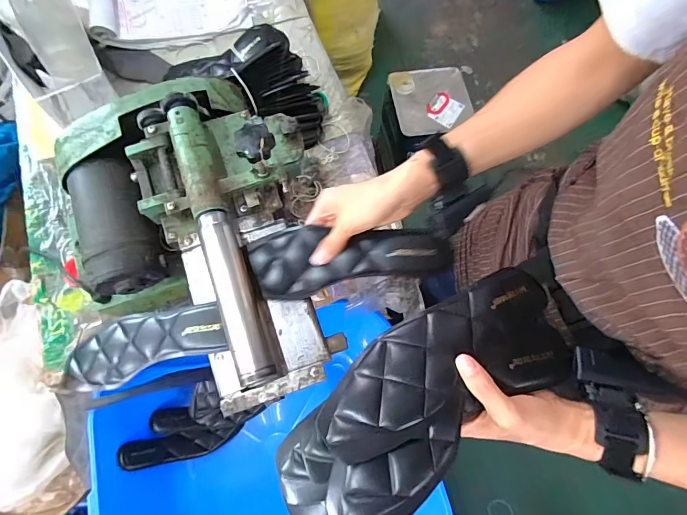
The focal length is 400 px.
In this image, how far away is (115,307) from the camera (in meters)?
0.589

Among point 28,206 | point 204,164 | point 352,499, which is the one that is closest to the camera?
point 352,499

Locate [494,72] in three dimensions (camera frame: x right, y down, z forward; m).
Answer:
(0.627, -0.768, 1.651)

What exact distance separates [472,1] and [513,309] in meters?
1.834

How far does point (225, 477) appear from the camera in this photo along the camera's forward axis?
0.870m

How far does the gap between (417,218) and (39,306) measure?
61.5cm

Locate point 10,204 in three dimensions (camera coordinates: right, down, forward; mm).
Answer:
(-740, -118, 885)

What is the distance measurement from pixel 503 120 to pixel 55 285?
706 millimetres

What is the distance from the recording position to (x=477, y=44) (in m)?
1.709

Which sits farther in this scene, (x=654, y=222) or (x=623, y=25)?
(x=623, y=25)

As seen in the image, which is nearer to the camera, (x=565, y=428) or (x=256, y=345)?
(x=565, y=428)

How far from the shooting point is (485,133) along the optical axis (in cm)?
38.1

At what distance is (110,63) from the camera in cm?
79.4

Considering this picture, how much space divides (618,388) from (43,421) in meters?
0.958

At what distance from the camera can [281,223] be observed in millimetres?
463

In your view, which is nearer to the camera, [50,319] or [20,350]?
[50,319]

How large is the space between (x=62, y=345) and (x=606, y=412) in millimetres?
724

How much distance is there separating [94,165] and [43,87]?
0.410 m

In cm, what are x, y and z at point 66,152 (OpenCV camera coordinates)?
(-35.2, -13.3, 50.7)

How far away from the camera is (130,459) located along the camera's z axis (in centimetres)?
74.6

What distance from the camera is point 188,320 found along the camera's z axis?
1.433 ft

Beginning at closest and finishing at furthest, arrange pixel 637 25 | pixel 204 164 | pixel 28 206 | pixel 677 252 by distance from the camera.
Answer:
pixel 677 252
pixel 637 25
pixel 204 164
pixel 28 206

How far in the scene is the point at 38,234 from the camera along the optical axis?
2.243 ft
